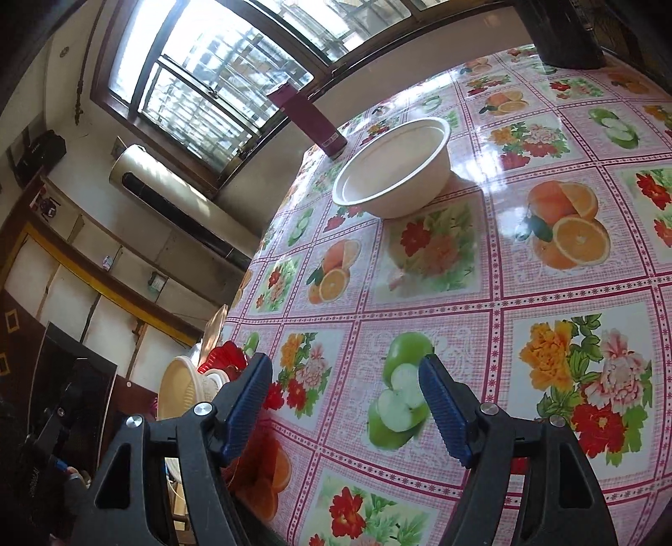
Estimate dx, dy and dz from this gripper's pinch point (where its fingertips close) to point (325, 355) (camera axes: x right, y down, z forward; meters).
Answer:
(-0.018, 0.027, 0.113)

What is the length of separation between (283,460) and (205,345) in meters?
1.381

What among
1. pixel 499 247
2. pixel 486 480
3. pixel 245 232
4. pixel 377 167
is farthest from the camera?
pixel 245 232

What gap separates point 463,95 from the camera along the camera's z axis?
0.329m

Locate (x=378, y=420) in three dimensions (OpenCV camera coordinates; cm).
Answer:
(2.5, 9.5, 16.9)

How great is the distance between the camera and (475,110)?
11.14 inches

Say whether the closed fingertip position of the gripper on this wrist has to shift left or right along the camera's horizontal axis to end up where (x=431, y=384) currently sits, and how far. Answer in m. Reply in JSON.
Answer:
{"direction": "right", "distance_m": 0.035}

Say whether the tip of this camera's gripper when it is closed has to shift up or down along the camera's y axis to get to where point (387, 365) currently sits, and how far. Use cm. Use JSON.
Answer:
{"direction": "down", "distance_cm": 2.2}

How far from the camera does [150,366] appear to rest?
157.3 cm

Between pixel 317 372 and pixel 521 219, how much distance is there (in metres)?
0.227

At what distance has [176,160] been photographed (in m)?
1.601

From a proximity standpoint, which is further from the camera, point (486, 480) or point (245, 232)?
point (245, 232)

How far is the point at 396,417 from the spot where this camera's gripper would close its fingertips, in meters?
0.071

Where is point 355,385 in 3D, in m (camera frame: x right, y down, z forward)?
(0.011, 0.079, 0.201)

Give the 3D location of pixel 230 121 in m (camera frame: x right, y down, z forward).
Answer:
(-0.788, -1.171, 1.407)

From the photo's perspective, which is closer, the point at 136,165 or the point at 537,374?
the point at 537,374

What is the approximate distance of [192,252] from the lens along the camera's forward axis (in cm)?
194.9

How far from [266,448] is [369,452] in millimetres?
128

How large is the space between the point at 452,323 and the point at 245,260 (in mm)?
2026

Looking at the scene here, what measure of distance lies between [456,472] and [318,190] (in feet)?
1.628

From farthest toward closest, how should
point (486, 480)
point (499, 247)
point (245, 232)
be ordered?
1. point (245, 232)
2. point (499, 247)
3. point (486, 480)

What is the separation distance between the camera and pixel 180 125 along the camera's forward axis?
1454 mm

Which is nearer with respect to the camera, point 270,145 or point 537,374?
point 537,374

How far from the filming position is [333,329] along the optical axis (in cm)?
25.5

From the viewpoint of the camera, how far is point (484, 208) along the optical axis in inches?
7.85

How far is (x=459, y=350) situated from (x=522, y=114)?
30.9 cm

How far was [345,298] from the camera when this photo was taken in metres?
0.268
